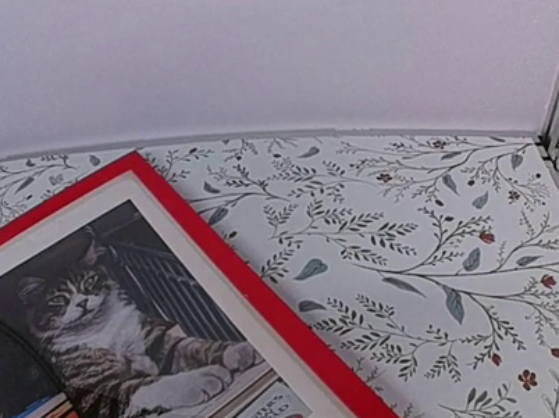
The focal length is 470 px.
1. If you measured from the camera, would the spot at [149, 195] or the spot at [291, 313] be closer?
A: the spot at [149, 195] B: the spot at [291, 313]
B
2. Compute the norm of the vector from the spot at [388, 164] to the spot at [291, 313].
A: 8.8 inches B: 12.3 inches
A
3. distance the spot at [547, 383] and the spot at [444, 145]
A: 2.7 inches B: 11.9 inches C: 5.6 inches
B
